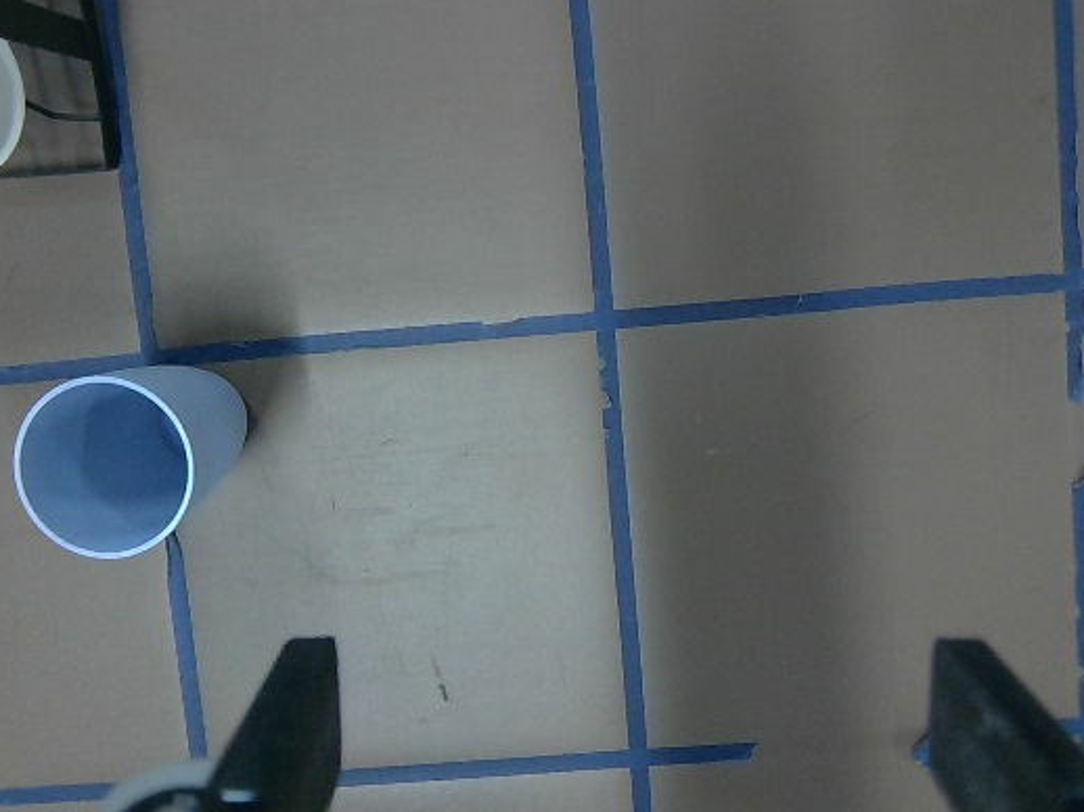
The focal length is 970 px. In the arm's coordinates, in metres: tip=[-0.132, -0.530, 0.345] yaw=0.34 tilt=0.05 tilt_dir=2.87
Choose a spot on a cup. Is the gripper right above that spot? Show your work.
Cup: pixel (120, 450)
Going straight down, the gripper lands at: (602, 370)
Gap right in the image ≈ -0.245 m
Gap up in the image ≈ -0.036 m
Image right, in the arm's axes = (cos(yaw), sin(yaw)) = (cos(0.34), sin(0.34)) = (0.943, 0.333)
Image up, in the arm's axes = (-sin(yaw), cos(yaw)) = (-0.333, 0.943)
Move = gap right × image right + gap up × image up = -0.245 × (0.943, 0.333) + (-0.036) × (-0.333, 0.943) = (-0.219, -0.116) m
Target = tip + move = (-0.132, -0.530) + (-0.219, -0.116) = (-0.351, -0.646) m
Length of the move = √((-0.219)² + (-0.116)²) = 0.248 m
Lined up (within 0.02 m)? 0.248 ≥ 0.02, so no
